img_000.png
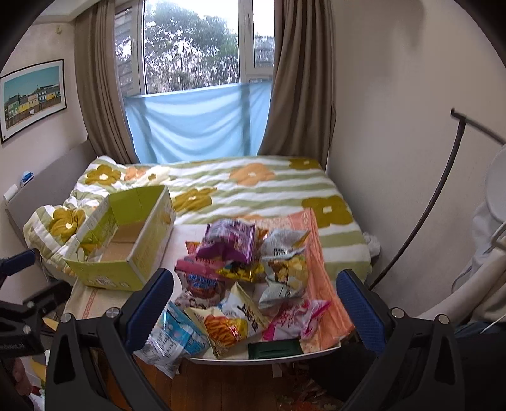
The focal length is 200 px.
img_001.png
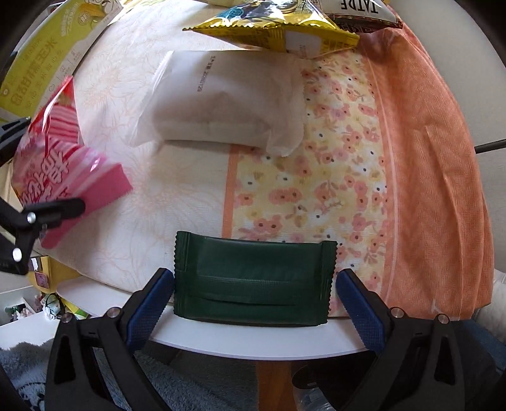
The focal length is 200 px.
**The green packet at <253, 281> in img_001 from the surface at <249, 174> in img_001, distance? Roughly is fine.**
The Euclidean distance from the green packet at <253, 281> in img_001 to the surface at <249, 174> in img_001 measures 6 centimetres.

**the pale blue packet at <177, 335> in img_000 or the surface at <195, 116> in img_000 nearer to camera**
Between the pale blue packet at <177, 335> in img_000 and the surface at <195, 116> in img_000, the one more in the foreground is the pale blue packet at <177, 335> in img_000.

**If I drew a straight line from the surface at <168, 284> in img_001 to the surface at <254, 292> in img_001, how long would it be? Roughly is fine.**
Measured in 3D, the distance from the surface at <168, 284> in img_001 to the surface at <254, 292> in img_001 is 5 centimetres.

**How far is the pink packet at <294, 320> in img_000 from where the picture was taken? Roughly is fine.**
The pink packet at <294, 320> in img_000 lies at roughly 31 centimetres from the camera.

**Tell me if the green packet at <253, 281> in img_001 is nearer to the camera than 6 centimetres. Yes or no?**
no

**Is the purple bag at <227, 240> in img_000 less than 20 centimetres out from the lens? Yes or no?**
no

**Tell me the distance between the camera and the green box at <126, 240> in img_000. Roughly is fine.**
Looking through the camera, the green box at <126, 240> in img_000 is about 52 centimetres away.

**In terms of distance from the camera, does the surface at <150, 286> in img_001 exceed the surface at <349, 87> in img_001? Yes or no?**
no

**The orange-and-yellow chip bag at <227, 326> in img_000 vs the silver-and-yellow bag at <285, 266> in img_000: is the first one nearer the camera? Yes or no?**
yes

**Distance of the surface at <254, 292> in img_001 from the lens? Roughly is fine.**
The z-distance from the camera to the surface at <254, 292> in img_001 is 10 centimetres.

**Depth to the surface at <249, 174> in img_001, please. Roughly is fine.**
The camera's distance to the surface at <249, 174> in img_001 comes out to 11 centimetres.

